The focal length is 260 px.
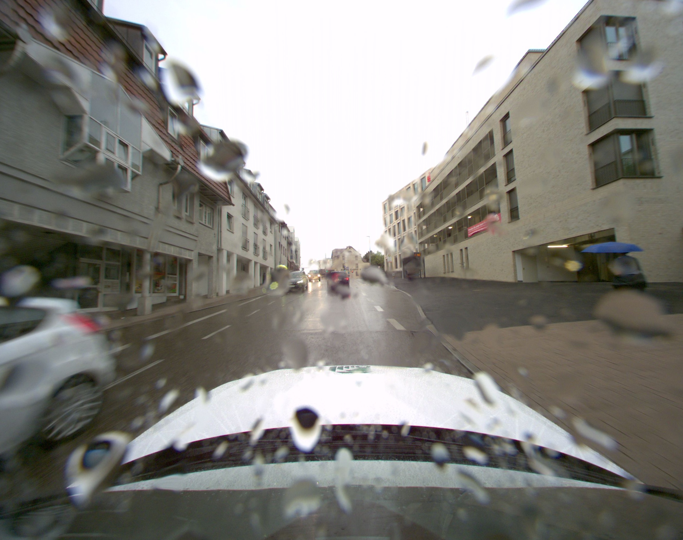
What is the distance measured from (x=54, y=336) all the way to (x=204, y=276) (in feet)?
57.2

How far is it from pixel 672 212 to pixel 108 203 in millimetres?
23268

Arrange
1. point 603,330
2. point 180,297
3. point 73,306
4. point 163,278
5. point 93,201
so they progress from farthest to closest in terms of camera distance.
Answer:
point 180,297 > point 163,278 > point 93,201 > point 603,330 > point 73,306

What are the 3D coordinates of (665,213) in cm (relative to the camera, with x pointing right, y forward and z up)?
(1451, 1163, 248)

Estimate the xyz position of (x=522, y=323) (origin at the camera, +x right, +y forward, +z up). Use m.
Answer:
(4.41, 6.39, -1.34)

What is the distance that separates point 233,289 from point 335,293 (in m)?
8.55

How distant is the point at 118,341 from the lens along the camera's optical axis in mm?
2981

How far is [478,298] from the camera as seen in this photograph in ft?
36.2

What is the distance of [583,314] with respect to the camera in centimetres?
687

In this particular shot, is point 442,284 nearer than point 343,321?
No

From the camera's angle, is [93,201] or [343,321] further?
[93,201]

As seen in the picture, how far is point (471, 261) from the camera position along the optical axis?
24.8m

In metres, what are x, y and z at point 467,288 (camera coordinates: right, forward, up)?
(7.79, 16.51, -1.25)

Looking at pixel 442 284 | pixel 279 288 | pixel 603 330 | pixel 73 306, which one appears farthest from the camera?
pixel 279 288

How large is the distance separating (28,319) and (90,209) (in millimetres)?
8458

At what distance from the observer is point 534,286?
43.6 ft

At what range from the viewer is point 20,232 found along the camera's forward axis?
8036 mm

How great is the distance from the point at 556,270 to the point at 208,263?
24.5 metres

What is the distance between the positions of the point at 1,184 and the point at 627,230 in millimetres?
21671

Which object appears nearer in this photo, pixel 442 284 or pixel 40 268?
pixel 40 268

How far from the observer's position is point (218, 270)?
17353 millimetres

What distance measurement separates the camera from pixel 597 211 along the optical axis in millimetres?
12840

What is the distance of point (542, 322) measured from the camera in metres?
6.34
